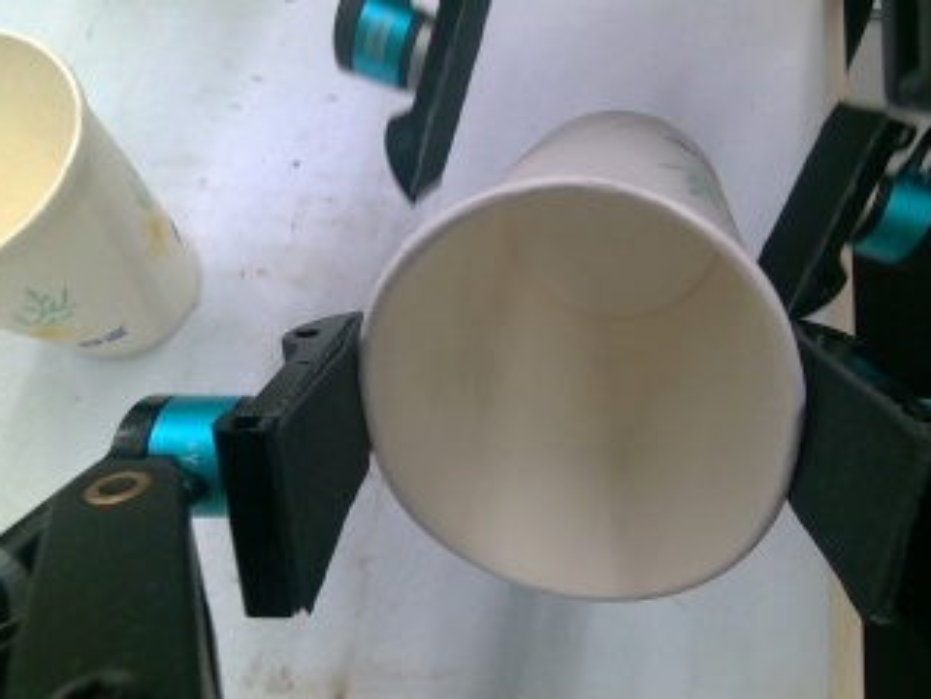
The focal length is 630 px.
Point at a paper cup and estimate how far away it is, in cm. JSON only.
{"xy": [36, 246], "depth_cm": 14.6}
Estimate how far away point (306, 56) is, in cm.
25.6
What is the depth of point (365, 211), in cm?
23.3
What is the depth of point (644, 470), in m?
0.109
